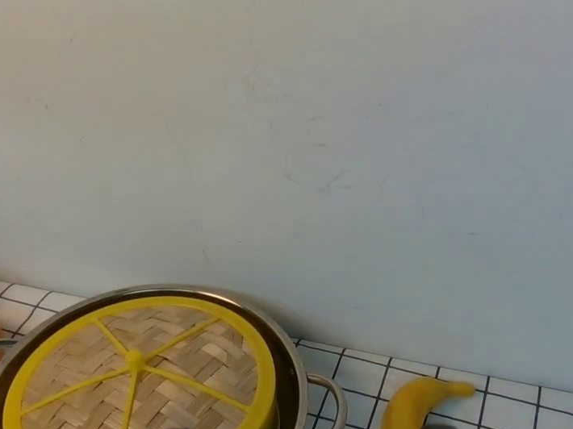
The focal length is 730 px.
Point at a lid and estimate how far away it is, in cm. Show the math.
Location: (157, 364)
Endpoints: (3, 412), (274, 385)
Size in the image = sqrt((274 - 3)^2 + (412 - 385)^2) = 272 px
True size: about 22.2 cm
Depth = focal length * true size / size in the image = 730 * 22.2 / 272 = 59.6 cm
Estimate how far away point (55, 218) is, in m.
0.76
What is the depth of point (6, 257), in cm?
82.3
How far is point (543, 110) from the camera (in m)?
0.52
